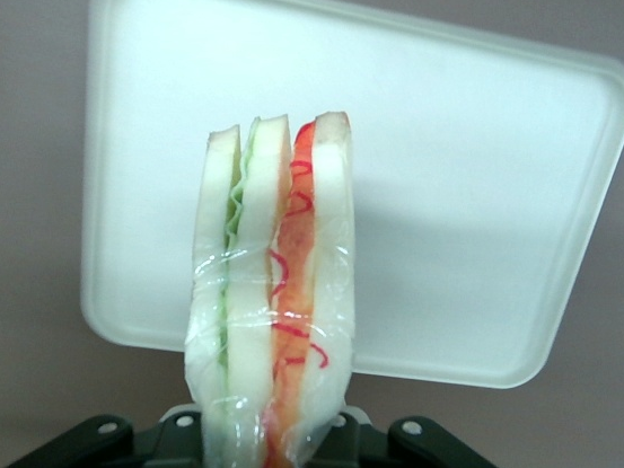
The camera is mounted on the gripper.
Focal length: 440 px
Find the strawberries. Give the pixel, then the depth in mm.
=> can't see any strawberries
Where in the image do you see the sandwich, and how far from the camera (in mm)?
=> (x=272, y=319), 108 mm
